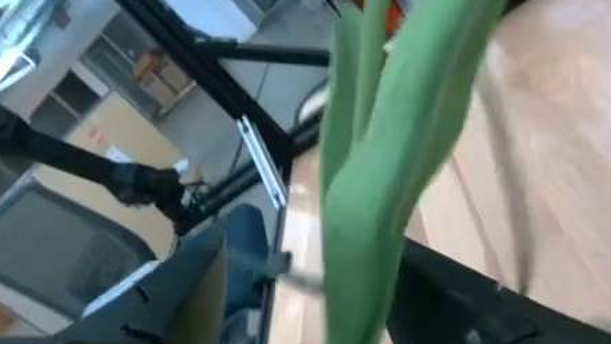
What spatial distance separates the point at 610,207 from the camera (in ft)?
1.031

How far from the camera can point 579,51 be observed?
0.444 meters

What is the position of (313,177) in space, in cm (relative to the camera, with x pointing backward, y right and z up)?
(-63.3, 0.9, -0.8)

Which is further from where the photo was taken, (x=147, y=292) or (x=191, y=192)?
(x=191, y=192)

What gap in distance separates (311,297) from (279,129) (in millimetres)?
321

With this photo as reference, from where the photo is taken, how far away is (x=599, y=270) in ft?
0.956

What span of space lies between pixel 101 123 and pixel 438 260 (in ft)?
11.195

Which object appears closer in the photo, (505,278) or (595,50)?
(505,278)

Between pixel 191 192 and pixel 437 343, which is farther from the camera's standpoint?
pixel 191 192

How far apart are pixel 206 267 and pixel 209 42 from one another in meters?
0.583

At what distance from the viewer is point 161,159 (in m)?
3.413

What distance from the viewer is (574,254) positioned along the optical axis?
0.308m

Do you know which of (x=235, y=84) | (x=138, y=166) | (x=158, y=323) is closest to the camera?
(x=158, y=323)

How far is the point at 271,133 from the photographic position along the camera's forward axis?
69.8 cm

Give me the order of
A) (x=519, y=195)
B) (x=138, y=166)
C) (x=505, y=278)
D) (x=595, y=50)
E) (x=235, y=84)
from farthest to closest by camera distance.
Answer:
(x=138, y=166) > (x=235, y=84) > (x=595, y=50) > (x=519, y=195) > (x=505, y=278)

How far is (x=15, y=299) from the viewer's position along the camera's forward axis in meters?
1.118

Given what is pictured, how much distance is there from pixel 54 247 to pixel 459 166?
1254 mm

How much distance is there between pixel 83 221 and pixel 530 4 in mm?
1395

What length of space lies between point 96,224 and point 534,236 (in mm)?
1441

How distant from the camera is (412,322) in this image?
3.46 inches

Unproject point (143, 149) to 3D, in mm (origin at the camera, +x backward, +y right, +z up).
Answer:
(-3294, -1244, 168)

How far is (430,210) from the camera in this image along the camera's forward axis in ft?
1.398

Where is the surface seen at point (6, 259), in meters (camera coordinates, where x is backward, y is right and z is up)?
(-1.141, -0.826, -0.241)
